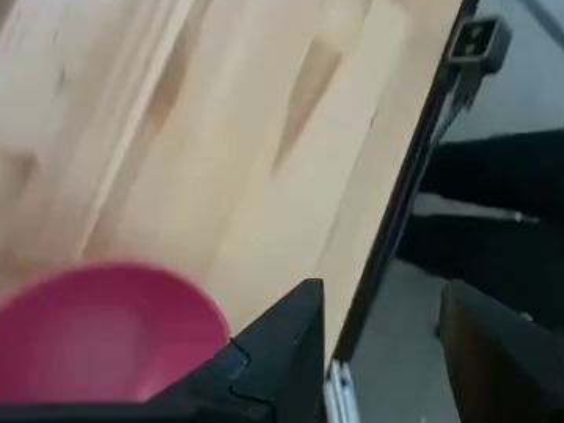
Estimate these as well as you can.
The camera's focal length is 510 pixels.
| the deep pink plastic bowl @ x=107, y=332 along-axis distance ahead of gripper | 18.8 cm |
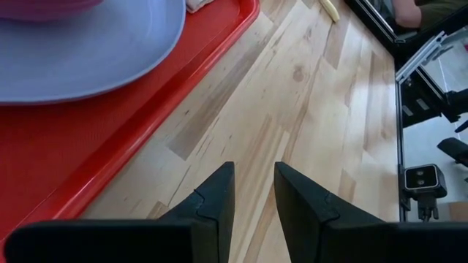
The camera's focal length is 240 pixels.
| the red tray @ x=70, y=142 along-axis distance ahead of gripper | 5.4 cm |
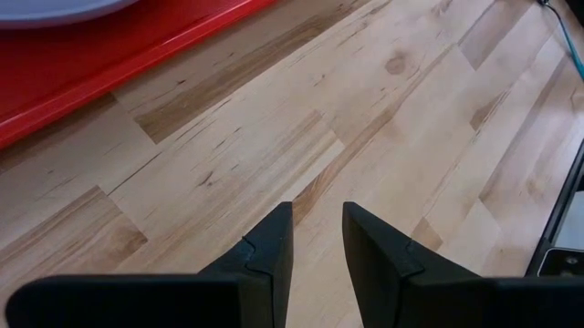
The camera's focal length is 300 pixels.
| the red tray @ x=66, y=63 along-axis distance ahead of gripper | 8.9 cm |
